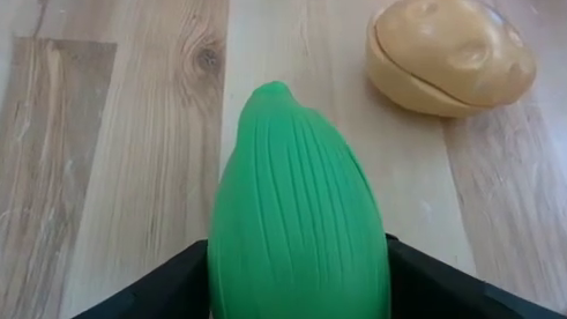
Q: To narrow the gap between the green ribbed vegetable seen at <296, 250> and the tan potato seen at <449, 53> by nudging only the tan potato seen at <449, 53>, which side of the tan potato seen at <449, 53> do you touch, left or right, in the camera's view?
A: Right.
Q: If depth is the z coordinate along the optical axis, pointing away from the lens, is the depth of the green ribbed vegetable seen at <296, 250> lower than that of the tan potato seen at <449, 53>?
A: Yes.
Q: If a wipe transition reveals the image starting from the left edge, is the gripper revealed before or after the tan potato seen at <449, 53>?
A: Before.
Q: If a waterline drawn on the image rose steadily from its bottom edge, which of the tan potato seen at <449, 53> or the green ribbed vegetable seen at <296, 250> would it reach first?
A: The green ribbed vegetable.
